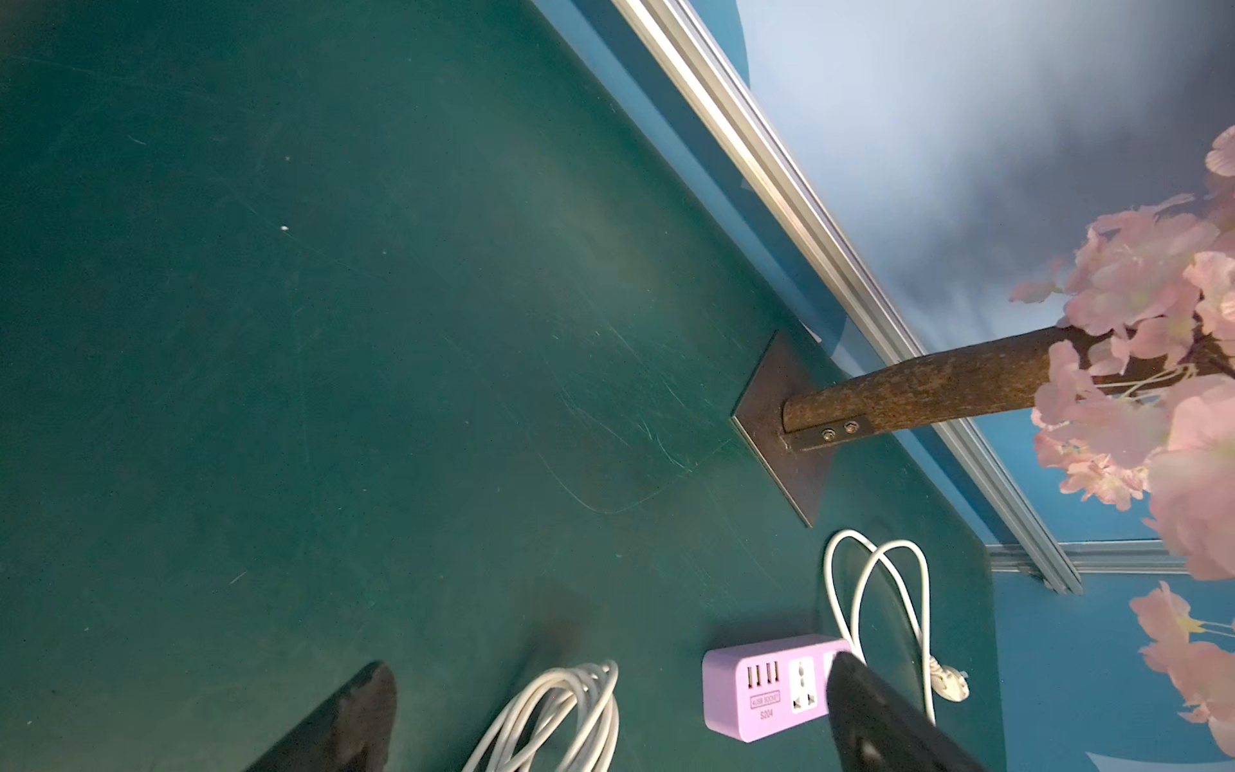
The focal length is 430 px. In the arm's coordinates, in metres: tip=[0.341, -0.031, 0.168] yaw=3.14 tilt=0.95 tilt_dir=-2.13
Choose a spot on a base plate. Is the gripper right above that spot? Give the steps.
Base plate: pixel (774, 432)
Where the gripper would land: (423, 607)
Gap right in the picture ≈ 0.303 m
Gap up in the picture ≈ 0.128 m
Picture right, in the arm's axes = (cos(yaw), sin(yaw)) = (cos(3.14), sin(3.14)) = (-1.000, 0.002)
Picture up, in the arm's axes = (-sin(yaw), cos(yaw)) = (-0.002, -1.000)
Move = gap right × picture right + gap up × picture up = 0.303 × (-1.000, 0.002) + 0.128 × (-0.002, -1.000) = (-0.303, -0.127) m
New position = tip + move = (0.341, -0.031) + (-0.303, -0.127) = (0.038, -0.158) m
Length of the move = √((-0.303)² + (-0.127)²) = 0.329 m
Lined up (within 0.02 m)? 0.329 ≥ 0.02, so no
